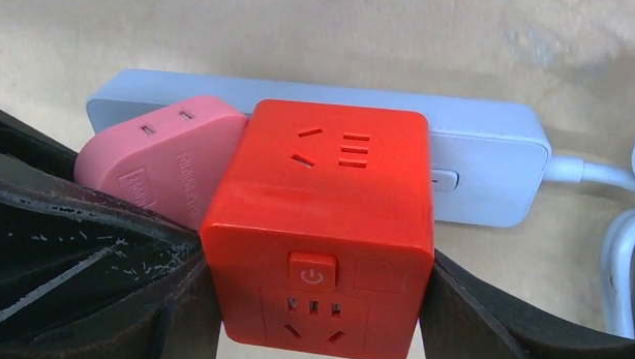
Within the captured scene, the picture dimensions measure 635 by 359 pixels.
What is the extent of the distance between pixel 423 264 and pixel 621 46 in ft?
0.46

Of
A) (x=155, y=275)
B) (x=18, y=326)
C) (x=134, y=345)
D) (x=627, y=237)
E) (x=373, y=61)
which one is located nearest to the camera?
(x=134, y=345)

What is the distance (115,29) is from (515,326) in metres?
0.21

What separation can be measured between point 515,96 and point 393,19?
6.1cm

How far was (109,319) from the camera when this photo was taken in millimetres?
85

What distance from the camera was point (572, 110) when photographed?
185mm

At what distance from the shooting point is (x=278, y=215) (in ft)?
0.37

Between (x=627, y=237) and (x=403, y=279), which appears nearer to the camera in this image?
(x=403, y=279)

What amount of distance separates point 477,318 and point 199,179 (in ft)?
0.31

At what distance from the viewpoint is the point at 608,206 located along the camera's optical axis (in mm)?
189

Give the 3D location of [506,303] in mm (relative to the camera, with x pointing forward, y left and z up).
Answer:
(91, -39, -25)

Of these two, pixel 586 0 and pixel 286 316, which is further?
pixel 586 0

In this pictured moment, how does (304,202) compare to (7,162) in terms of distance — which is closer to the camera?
(7,162)

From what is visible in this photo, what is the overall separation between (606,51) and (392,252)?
0.14m

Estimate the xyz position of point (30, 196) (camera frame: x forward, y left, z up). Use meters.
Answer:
(0.095, 0.060, -0.003)

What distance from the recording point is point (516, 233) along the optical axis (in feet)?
0.65

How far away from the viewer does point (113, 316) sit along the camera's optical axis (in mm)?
87

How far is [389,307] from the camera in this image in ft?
0.40

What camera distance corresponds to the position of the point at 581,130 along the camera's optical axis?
0.19m

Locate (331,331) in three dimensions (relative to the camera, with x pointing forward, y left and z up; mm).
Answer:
(131, -4, -44)

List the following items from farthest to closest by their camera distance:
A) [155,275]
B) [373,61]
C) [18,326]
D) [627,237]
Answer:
[373,61]
[627,237]
[155,275]
[18,326]

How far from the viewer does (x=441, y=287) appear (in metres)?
0.11

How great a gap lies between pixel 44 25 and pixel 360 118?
0.17 metres
